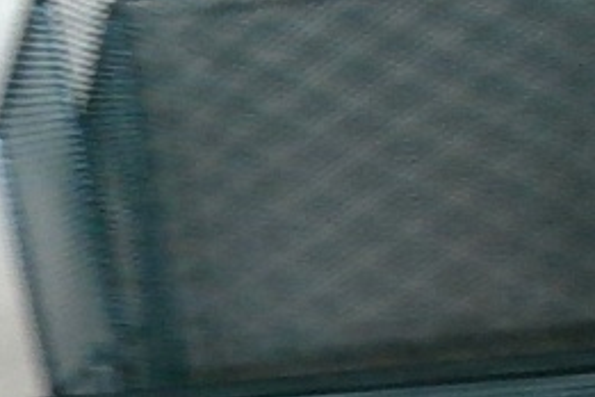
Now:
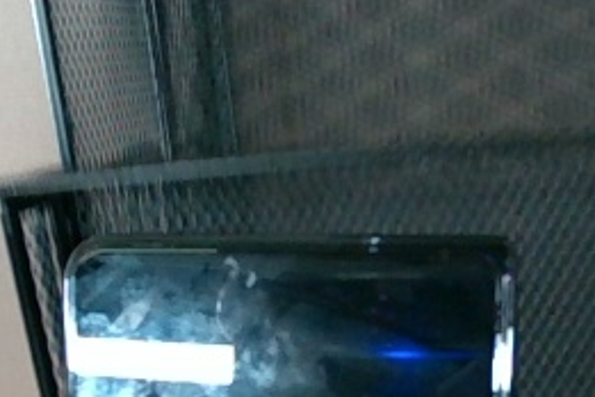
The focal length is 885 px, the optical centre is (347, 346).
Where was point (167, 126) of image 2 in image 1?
[116, 330]
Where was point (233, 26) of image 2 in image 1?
[167, 229]
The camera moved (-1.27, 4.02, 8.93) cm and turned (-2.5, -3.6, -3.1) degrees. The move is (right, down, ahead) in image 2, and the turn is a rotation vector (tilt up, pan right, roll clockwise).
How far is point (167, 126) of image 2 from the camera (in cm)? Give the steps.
Match in image 1: (116, 330)
Lens distortion: small
With the camera's turn undone = (116, 330) rotated by (2.5, 3.6, 3.1) degrees = (176, 281)
Disparity in y = 281 - 126 = 155 px
Pixels from centre = 281 - 346 = -65 px
Depth = (focal length · move down - pixels from centre · move ahead) / disparity = (885 · 4.02 - (-65) · 8.93) / 155 = (3557.7 - (-580.45)) / 155 = 4138.15 / 155 = 26.7 cm
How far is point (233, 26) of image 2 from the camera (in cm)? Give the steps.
Match in image 1: (167, 229)
Lens distortion: small
With the camera's turn undone = (167, 229) rotated by (2.5, 3.6, 3.1) degrees = (231, 183)
Disparity in y = 183 - 26 = 157 px
Pixels from centre = 183 - 346 = -163 px
Depth = (focal length · move down - pixels from centre · move ahead) / disparity = (885 · 4.02 - (-163) · 8.93) / 157 = (3557.7 - (-1455.59)) / 157 = 5013.29 / 157 = 31.9 cm
